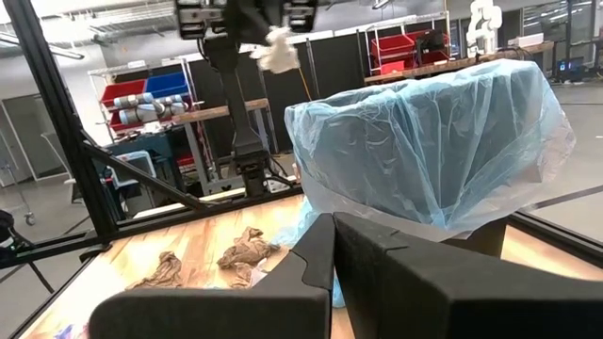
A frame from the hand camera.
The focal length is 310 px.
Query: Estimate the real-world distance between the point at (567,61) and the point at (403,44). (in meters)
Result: About 2.31 m apart.
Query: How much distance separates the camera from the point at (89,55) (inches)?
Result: Roughly 177 in from the viewpoint.
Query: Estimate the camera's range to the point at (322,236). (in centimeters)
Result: Close to 9 cm.
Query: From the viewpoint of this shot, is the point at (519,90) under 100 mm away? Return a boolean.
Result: false
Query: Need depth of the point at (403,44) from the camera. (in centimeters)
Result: It's roughly 388 cm from the lens.
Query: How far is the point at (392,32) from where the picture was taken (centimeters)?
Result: The depth is 427 cm.
